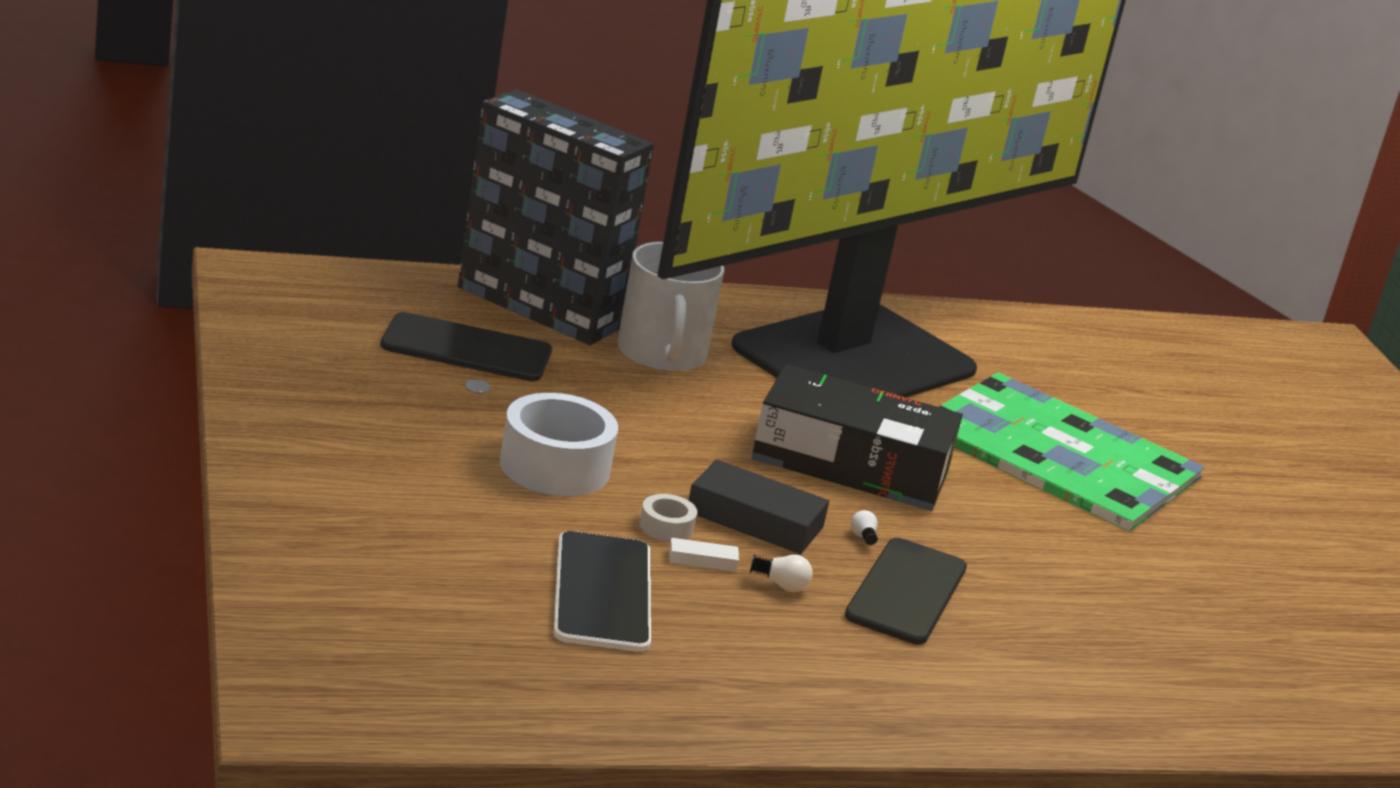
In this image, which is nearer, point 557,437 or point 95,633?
point 557,437

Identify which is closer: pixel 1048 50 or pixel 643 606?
pixel 643 606

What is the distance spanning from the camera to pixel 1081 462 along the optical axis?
2.219m

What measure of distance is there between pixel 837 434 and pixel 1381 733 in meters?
0.535

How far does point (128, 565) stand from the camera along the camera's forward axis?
3277 millimetres

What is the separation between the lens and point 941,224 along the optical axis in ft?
16.159

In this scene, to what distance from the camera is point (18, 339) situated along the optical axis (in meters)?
3.796

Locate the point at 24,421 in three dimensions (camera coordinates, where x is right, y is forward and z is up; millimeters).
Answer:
(-1041, 3572, -42)

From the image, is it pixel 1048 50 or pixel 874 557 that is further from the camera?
pixel 1048 50

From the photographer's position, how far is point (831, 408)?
2117 millimetres

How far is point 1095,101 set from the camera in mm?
2441

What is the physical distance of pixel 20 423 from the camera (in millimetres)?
3565

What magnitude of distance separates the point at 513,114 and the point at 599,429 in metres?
0.362

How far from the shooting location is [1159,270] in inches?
193.29

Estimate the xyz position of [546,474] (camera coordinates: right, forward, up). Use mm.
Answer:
(-133, 2008, -70)

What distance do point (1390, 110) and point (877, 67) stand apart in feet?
8.711

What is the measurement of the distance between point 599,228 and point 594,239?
1.3 cm
